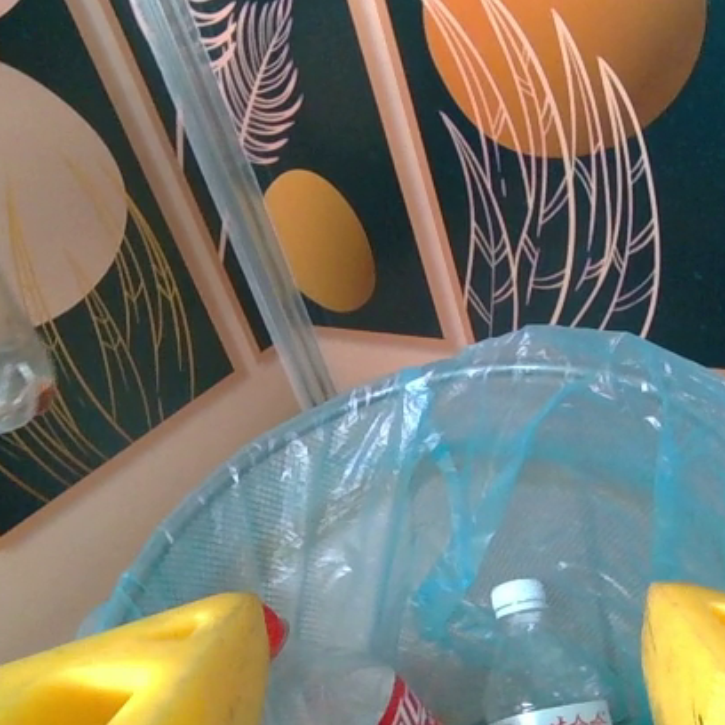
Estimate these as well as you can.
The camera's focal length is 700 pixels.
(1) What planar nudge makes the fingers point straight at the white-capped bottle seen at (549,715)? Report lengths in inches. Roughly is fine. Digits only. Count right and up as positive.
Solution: (2, -10)
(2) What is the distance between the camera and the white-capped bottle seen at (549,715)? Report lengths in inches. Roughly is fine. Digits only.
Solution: 14
